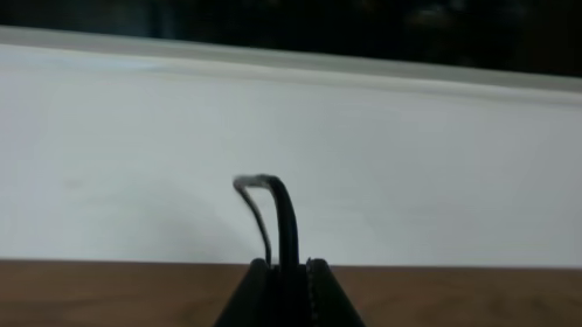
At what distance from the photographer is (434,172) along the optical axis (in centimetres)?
60.2

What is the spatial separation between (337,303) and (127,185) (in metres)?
0.562

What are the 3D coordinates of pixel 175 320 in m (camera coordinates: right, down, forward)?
(-0.174, 0.237, 0.581)

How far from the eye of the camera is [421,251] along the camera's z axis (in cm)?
70.2

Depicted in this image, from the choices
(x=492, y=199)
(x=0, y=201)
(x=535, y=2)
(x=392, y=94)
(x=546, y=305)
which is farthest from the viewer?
(x=535, y=2)

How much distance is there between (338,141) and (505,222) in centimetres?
36.4

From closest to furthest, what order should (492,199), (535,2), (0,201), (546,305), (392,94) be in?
(392,94), (0,201), (492,199), (546,305), (535,2)

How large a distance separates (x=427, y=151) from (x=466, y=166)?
78mm

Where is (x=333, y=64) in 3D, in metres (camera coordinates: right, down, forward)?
(0.058, -0.136, 0.515)

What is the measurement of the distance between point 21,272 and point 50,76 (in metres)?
0.342

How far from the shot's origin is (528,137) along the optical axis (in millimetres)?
580

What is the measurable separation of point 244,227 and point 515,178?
1.491 ft

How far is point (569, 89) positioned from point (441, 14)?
0.973 feet

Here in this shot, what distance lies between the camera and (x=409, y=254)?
70.3 cm

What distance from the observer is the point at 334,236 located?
0.662m

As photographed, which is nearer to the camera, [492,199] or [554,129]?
[554,129]

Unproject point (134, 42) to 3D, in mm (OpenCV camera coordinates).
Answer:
(-204, -158, 488)

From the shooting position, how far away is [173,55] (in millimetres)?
478

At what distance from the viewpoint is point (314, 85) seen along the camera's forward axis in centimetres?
50.9

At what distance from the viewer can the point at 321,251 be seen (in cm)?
67.9

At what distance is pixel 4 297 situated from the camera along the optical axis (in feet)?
1.889

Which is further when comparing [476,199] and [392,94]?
[476,199]

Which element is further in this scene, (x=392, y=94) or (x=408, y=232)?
(x=408, y=232)
